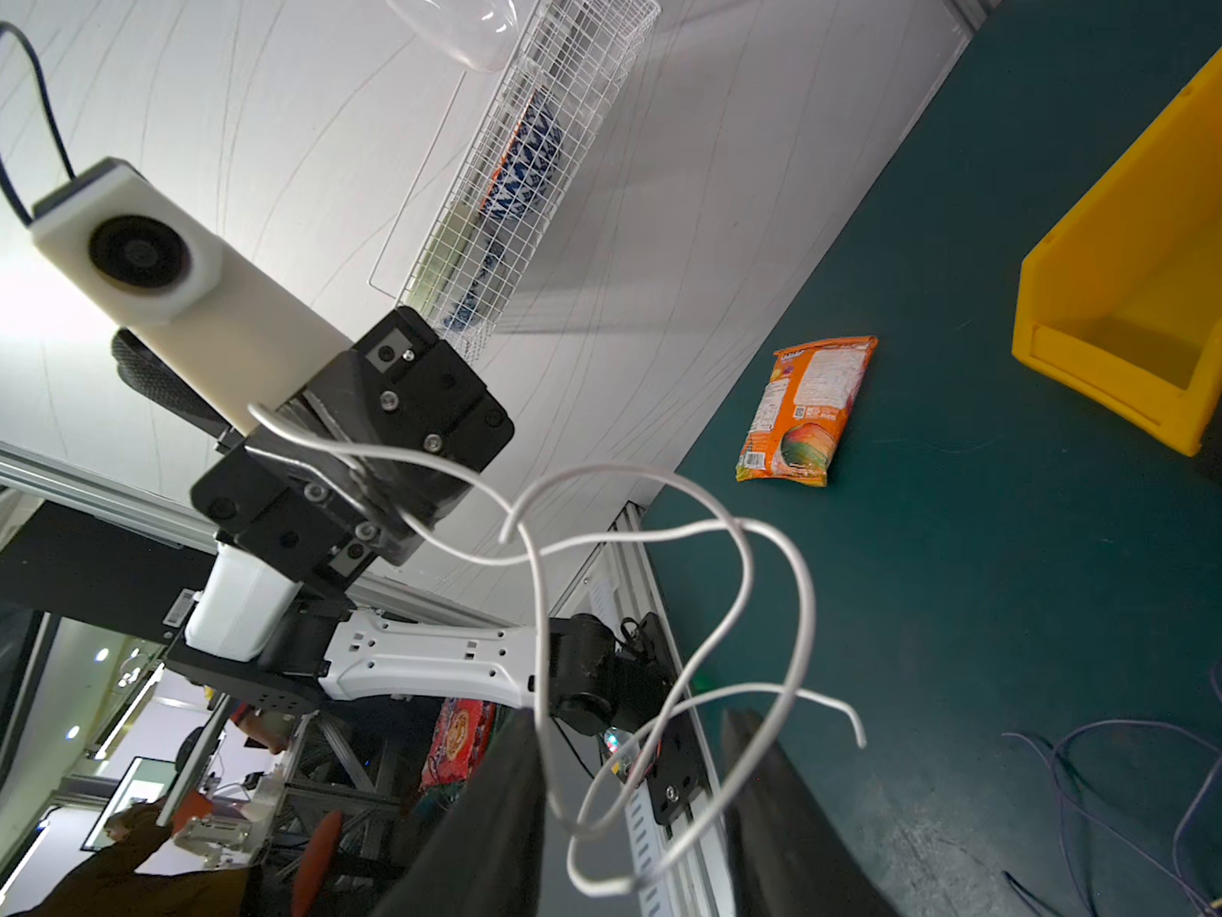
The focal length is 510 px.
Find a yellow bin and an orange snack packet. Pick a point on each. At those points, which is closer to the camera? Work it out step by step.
Yellow bin: pixel (1199, 237), depth: about 30.8 cm
Orange snack packet: pixel (797, 428), depth: about 51.8 cm
Compare the depths: 30.8 < 51.8
Answer: yellow bin
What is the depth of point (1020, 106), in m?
0.499
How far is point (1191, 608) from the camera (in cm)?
26.1
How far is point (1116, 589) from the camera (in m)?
0.287
